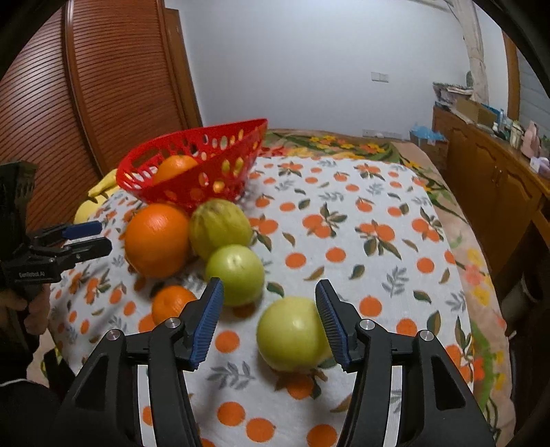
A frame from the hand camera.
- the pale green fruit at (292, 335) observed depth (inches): 4
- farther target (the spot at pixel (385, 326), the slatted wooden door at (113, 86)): slatted wooden door at (113, 86)
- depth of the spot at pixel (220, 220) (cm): 18
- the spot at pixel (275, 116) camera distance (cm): 202
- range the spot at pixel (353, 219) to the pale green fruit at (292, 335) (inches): 7
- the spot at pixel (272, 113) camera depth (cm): 200
